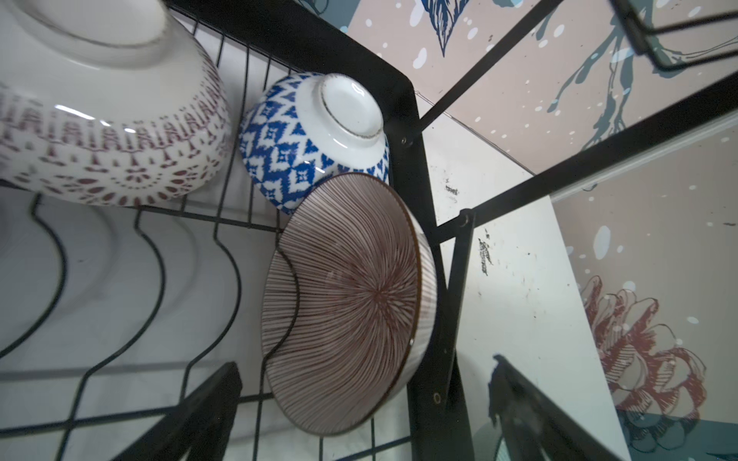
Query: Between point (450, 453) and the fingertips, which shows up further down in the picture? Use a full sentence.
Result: In the picture, point (450, 453) appears further down.
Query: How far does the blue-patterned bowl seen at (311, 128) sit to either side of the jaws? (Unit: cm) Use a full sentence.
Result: The sideways correction needed to align the end effector with the blue-patterned bowl seen at (311, 128) is 3.1 cm to the left.
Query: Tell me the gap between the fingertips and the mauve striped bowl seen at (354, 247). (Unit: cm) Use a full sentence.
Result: Right now, the mauve striped bowl seen at (354, 247) is 8.3 cm from the gripper tips.
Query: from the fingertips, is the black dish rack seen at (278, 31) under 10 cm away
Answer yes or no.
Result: no
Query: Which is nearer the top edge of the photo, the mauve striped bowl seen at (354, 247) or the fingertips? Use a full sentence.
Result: The mauve striped bowl seen at (354, 247) is closer to the top edge than the fingertips.
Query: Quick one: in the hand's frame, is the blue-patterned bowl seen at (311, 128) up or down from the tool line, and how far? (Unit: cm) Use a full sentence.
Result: In the end effector frame, the vertical misalignment between the approach axis and the blue-patterned bowl seen at (311, 128) is 6.7 cm up.
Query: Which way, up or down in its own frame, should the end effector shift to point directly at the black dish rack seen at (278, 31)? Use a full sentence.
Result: In the gripper's own frame, the vertical direction toward the black dish rack seen at (278, 31) is up.
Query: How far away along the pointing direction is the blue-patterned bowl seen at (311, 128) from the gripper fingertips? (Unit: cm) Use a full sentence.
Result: The approach depth from the fingertips to the blue-patterned bowl seen at (311, 128) is about 10.3 cm.
